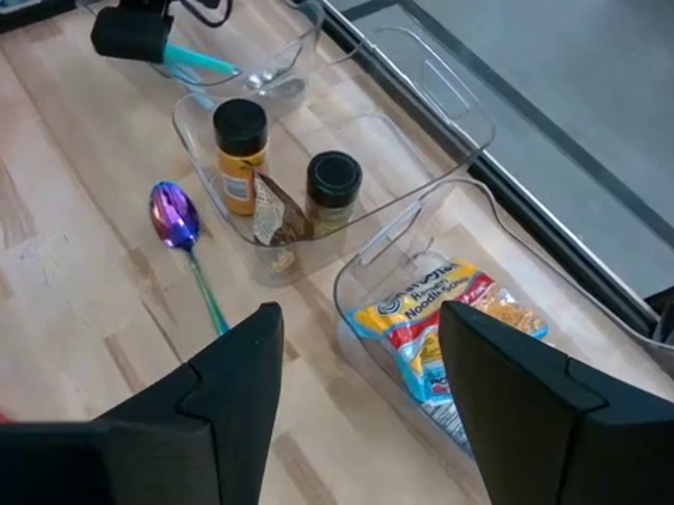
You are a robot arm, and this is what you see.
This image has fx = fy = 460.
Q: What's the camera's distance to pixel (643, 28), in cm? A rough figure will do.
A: 216 cm, roughly.
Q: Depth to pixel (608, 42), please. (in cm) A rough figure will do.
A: It's about 208 cm away.
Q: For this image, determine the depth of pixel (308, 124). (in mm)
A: Approximately 523 mm.
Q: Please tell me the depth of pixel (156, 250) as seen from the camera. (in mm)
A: The camera is 433 mm from pixel (156, 250).
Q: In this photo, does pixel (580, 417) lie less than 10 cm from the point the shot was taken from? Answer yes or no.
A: Yes.
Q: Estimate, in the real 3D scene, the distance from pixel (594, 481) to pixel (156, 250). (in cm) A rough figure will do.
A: Straight line: 43 cm.
